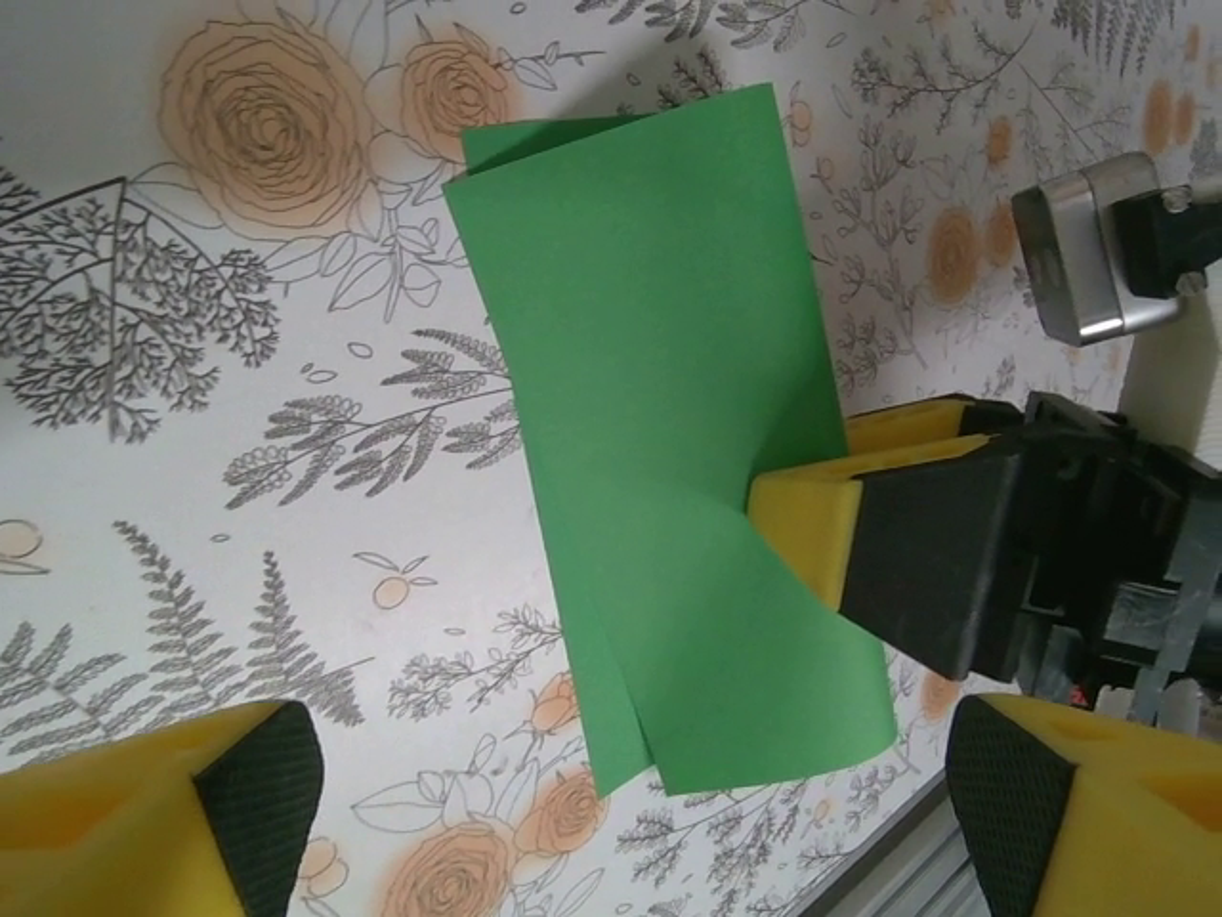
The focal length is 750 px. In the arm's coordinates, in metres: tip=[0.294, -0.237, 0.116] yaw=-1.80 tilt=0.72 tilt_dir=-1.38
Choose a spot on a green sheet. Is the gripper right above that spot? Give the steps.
Green sheet: pixel (638, 249)
Where the gripper would land: (356, 552)
Error right in the image ≈ 0.071 m
Error up in the image ≈ 0.069 m
Image right, in the arm's axes = (cos(yaw), sin(yaw)) = (cos(-1.80), sin(-1.80)) = (-0.227, -0.974)
Image up, in the arm's axes = (-sin(yaw), cos(yaw)) = (0.974, -0.227)
Move = error right * image right + error up * image up = 0.071 * (-0.227, -0.974) + 0.069 * (0.974, -0.227) = (0.051, -0.085) m
New position = tip + move = (0.294, -0.237) + (0.051, -0.085) = (0.345, -0.322) m
Distance to move = sqrt(0.051^2 + (-0.085)^2) = 0.099 m
Lined up (within 0.02 m)? 0.099 >= 0.02, so no
